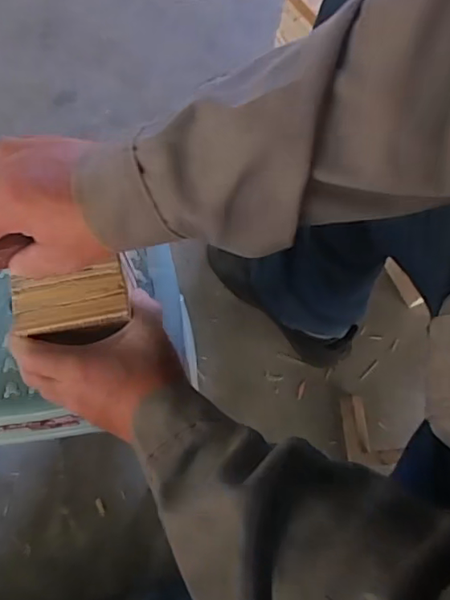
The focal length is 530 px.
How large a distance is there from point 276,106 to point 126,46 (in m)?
0.864

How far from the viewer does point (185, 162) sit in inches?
12.93

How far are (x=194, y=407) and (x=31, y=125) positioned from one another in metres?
0.794

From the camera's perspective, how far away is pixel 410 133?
29.4 cm

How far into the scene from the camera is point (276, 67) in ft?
1.061

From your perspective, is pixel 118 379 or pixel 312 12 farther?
pixel 312 12

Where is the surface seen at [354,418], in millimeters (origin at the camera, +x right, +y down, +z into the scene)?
(184, 172, 768)

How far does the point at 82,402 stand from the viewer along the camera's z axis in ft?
1.324

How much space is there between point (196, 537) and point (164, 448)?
2.50 inches

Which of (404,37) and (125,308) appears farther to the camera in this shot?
(125,308)

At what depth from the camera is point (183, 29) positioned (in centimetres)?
109.0

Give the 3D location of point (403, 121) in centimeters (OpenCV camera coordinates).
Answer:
(9.2, -9.2, 29.2)

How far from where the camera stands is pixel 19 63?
1.012 metres

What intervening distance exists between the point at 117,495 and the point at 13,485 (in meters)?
0.152

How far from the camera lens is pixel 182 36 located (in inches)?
42.54

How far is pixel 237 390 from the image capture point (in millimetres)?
802

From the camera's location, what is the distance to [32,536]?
71.5cm

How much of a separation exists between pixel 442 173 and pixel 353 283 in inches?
16.66

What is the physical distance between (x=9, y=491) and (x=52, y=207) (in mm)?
542

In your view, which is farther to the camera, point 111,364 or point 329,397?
point 329,397

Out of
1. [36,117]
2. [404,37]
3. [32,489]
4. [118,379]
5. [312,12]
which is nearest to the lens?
[404,37]

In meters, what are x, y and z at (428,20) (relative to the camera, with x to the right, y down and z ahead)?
(0.096, -0.132, 0.271)

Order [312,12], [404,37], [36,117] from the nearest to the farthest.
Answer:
1. [404,37]
2. [312,12]
3. [36,117]
